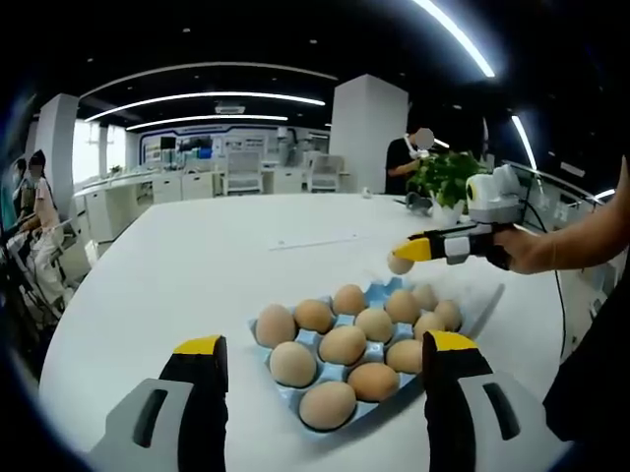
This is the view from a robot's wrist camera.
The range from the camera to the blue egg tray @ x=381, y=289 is 0.294 m.
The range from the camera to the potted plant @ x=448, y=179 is 0.665 m.
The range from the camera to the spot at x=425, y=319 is 0.197 m.
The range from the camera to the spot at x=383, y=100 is 2.828 m.
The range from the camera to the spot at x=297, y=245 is 0.475 m.
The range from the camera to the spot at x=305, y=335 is 0.189 m.
